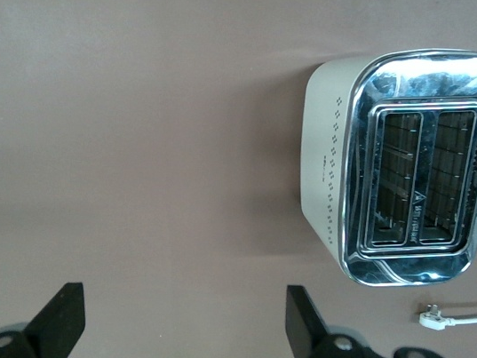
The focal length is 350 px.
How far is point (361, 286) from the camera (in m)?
0.578
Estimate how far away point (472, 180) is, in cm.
34.7
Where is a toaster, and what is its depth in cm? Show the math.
Location: (397, 148)
Endpoints: (396, 52), (396, 285)
Size in pixels = 285 - 52 = 233 px
Physical size: about 24.1 cm
Depth = focal length * physical size / size in pixels = 350 * 24.1 / 233 = 36.2 cm
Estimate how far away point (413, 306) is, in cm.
58.9
